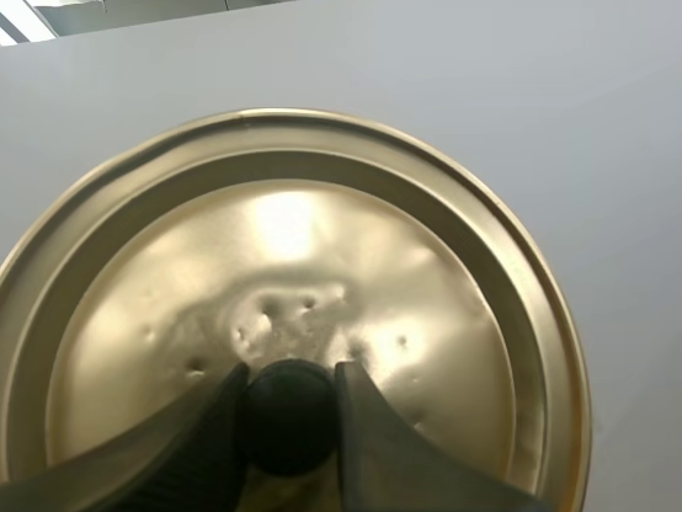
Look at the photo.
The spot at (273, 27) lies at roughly 34 cm from the camera.
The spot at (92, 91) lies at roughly 32 cm from the camera.
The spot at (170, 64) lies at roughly 32 cm from the camera.
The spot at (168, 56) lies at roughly 33 cm from the camera.
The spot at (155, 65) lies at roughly 32 cm from the camera.
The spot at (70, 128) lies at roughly 31 cm from the camera.
